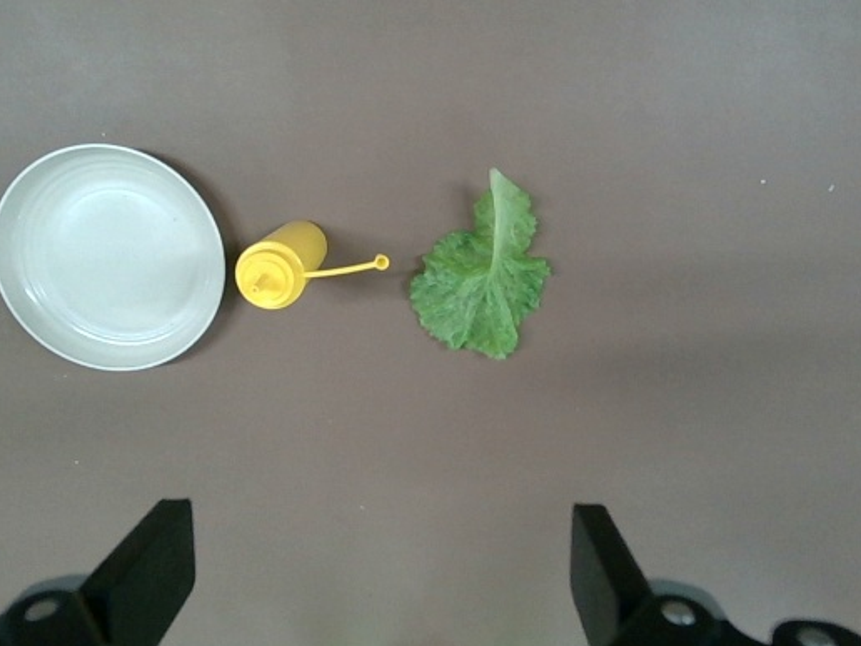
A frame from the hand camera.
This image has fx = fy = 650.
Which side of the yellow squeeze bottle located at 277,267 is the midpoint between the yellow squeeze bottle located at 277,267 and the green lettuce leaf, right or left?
right
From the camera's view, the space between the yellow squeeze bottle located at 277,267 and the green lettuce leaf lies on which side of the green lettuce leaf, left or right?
left
